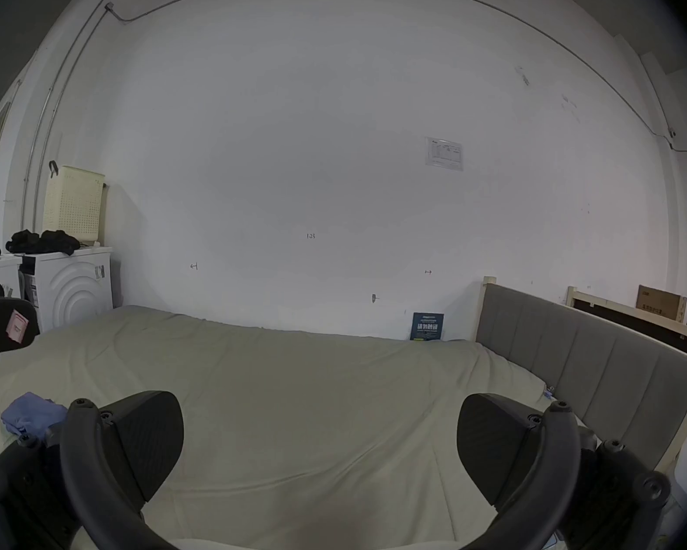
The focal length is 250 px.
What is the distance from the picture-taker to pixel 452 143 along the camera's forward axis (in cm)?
116.1

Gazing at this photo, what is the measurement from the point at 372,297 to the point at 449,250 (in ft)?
1.55

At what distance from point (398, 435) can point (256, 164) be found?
128.2cm

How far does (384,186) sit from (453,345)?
0.85 metres

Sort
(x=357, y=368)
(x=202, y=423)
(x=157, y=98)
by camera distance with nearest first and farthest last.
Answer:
(x=202, y=423)
(x=357, y=368)
(x=157, y=98)

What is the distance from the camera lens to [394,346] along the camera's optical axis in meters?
1.07

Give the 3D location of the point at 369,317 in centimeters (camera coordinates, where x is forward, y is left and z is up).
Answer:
(125.0, -13.3, -21.7)

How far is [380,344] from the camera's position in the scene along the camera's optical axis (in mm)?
1084

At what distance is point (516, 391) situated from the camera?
628 millimetres

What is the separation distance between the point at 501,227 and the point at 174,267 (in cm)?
186.1

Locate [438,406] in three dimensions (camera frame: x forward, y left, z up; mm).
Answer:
(612, -276, -369)

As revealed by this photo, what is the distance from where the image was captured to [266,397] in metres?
0.60

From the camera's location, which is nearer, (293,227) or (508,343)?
(508,343)

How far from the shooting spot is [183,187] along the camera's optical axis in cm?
113.7

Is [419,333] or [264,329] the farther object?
[419,333]

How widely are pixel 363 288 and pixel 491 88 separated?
1530 millimetres

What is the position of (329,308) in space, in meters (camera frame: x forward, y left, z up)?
(1.236, 0.071, -0.167)

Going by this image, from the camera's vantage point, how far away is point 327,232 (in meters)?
1.20

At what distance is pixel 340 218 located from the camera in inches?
46.89

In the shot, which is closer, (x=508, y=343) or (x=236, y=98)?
(x=508, y=343)

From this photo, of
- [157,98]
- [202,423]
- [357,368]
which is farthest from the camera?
[157,98]

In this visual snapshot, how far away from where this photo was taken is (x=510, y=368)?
0.78 m

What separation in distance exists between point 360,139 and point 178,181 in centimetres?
103.1
